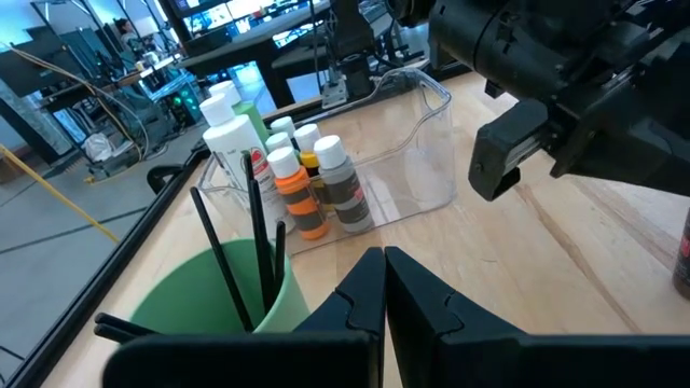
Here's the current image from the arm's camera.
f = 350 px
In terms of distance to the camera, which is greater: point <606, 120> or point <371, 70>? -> point <371, 70>
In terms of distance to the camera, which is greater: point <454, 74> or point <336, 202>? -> point <454, 74>
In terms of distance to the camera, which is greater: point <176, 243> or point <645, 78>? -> point <176, 243>
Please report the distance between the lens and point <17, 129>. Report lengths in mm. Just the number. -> 3858
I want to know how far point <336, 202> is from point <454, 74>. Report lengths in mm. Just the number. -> 453
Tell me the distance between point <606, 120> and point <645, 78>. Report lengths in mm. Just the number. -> 20
